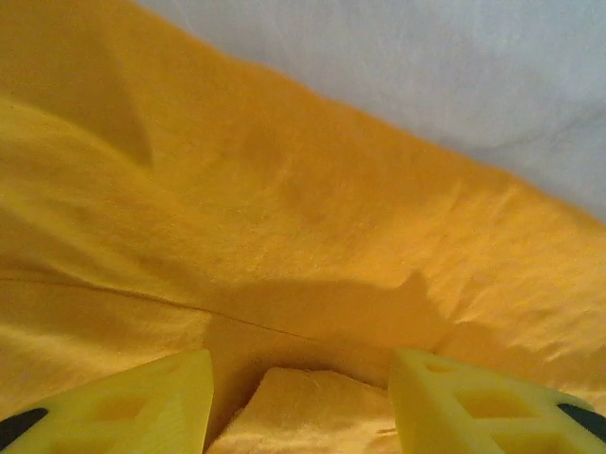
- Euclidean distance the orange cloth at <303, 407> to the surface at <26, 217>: 4.0 inches
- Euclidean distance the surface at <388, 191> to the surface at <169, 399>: 3.5 inches
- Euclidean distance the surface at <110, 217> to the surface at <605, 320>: 11.7 inches
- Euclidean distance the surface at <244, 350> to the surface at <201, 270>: 1.3 inches
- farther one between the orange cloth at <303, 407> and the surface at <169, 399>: the orange cloth at <303, 407>
